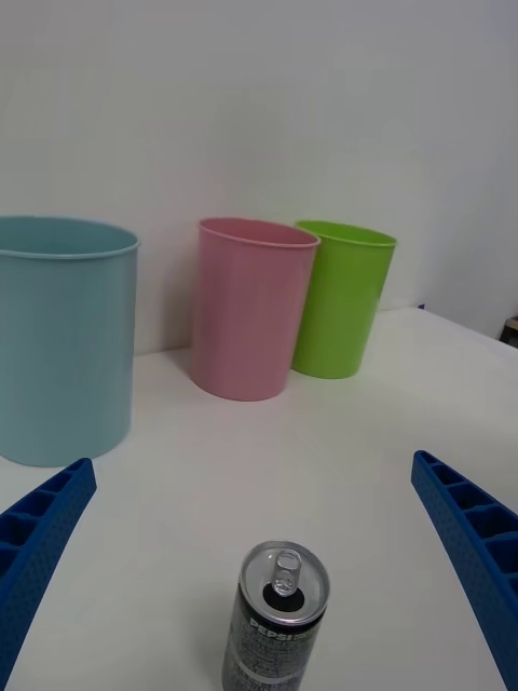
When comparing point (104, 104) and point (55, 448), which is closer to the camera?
point (55, 448)

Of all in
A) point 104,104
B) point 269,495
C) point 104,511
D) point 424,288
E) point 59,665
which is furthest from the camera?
point 424,288

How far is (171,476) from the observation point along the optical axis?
0.44 meters

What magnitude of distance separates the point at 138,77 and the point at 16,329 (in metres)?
0.34

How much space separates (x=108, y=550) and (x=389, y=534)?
257 millimetres

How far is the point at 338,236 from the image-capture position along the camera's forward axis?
71.6cm

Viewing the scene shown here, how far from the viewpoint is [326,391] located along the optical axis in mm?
650

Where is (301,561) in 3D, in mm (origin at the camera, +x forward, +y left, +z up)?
(253, -26, -128)

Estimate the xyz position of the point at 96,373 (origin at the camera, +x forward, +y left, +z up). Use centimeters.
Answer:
(40.7, 15.5, -2.4)

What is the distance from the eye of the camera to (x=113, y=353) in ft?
1.36

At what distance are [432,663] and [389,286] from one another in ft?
2.58

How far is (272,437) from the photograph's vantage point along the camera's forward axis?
1.727 ft

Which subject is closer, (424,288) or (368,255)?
(368,255)

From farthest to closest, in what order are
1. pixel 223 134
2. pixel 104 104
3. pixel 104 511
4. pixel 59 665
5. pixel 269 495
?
pixel 223 134 > pixel 104 104 > pixel 269 495 > pixel 104 511 > pixel 59 665

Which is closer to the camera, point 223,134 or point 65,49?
point 65,49

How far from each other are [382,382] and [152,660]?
0.52 metres

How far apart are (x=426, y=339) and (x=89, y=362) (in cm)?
72.4

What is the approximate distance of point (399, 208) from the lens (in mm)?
866

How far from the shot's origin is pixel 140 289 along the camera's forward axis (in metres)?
0.62

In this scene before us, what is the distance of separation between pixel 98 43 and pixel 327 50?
33.1cm

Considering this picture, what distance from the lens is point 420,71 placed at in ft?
2.40

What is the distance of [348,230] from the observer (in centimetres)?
71.6

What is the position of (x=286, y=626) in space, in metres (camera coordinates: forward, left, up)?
(0.220, -0.015, -0.146)
